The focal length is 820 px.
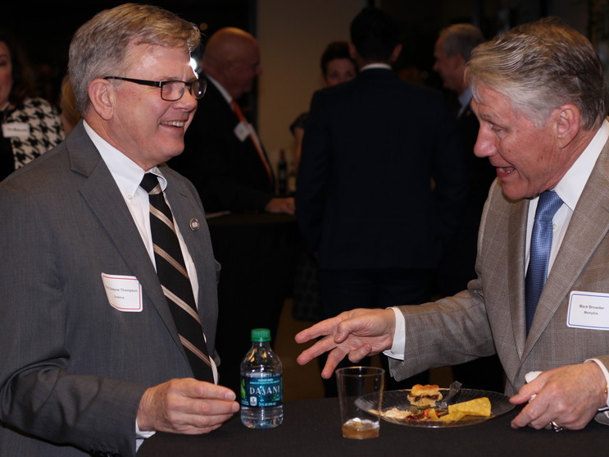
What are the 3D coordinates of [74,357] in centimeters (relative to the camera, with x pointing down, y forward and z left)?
(30, 193, 54)

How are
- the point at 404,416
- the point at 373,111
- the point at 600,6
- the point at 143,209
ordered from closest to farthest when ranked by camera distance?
1. the point at 404,416
2. the point at 143,209
3. the point at 373,111
4. the point at 600,6

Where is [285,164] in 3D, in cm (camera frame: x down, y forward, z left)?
(-58, 742, 17)

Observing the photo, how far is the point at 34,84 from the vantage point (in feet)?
14.9

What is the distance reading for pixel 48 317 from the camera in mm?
1830

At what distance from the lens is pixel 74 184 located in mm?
1996

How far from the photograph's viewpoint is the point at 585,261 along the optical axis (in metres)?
1.96

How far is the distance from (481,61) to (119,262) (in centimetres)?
104

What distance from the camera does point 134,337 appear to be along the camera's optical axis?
6.42 ft

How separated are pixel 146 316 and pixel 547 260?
1.02m

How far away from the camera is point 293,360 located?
19.8ft

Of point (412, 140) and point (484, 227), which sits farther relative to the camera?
point (412, 140)

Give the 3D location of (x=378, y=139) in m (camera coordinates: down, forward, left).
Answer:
(-0.45, 4.18, -0.38)

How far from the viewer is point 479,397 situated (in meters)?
1.93

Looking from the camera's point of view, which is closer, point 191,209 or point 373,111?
point 191,209

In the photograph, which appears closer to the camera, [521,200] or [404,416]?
[404,416]

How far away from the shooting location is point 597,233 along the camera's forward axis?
196 centimetres

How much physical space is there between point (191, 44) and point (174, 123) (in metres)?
0.23

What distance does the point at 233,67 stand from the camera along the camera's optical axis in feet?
16.7

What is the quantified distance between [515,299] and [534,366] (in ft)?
0.59

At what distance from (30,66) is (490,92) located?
10.6 feet

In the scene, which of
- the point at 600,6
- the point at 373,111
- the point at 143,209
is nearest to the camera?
the point at 143,209

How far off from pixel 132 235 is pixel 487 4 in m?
8.71
